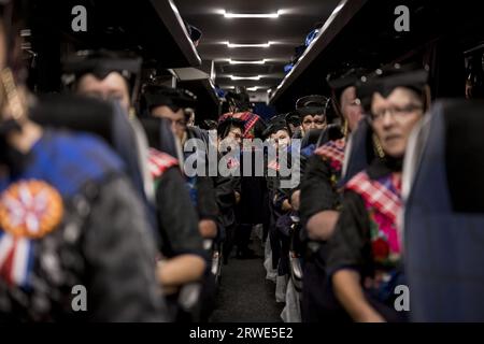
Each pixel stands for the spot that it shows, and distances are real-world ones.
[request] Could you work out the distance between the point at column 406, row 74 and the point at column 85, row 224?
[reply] approx. 4 ft
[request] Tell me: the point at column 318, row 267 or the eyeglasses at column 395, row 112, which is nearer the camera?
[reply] the eyeglasses at column 395, row 112
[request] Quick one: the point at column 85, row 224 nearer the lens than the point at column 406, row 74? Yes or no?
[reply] yes
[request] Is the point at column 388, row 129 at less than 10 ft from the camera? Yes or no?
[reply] yes
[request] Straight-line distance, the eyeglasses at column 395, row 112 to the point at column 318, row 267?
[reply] approx. 3 ft
